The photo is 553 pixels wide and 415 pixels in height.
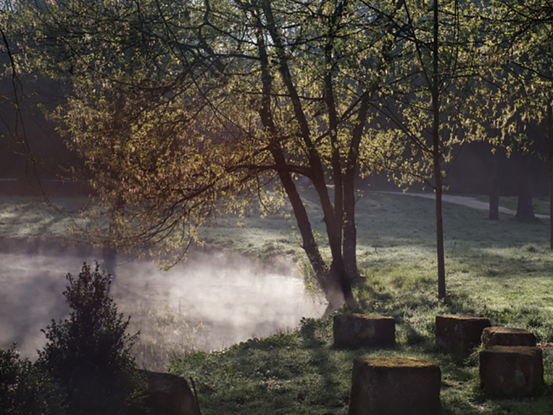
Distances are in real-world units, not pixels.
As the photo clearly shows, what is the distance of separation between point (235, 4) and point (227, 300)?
7.75 m

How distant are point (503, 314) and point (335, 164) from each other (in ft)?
17.5

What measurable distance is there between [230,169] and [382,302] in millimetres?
4800

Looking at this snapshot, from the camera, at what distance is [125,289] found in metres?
17.3

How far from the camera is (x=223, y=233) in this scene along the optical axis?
85.1 ft

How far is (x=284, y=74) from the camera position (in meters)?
11.8

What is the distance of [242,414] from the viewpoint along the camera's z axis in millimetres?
6696

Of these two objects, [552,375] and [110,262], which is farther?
[110,262]

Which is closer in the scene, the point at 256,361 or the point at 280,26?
the point at 256,361

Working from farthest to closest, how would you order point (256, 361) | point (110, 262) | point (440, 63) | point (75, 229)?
point (110, 262)
point (75, 229)
point (440, 63)
point (256, 361)

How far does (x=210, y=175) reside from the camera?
1211 cm

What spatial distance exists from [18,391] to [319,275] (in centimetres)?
1039

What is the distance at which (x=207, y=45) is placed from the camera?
41.0 ft

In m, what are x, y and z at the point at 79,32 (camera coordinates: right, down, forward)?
(-3.57, -3.17, 10.21)

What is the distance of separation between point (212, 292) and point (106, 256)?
722 centimetres

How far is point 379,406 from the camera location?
5.88m

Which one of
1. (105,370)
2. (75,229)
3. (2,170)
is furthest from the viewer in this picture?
(2,170)

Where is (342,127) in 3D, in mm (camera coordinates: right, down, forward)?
(1716, -2068, 14642)

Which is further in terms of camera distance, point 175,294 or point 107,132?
point 175,294

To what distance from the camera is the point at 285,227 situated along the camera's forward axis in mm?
28770

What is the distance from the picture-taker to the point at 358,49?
10.7m

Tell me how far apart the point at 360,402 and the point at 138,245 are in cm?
798

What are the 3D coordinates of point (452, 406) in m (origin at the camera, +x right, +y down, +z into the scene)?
(1.90, 2.16, 6.10)
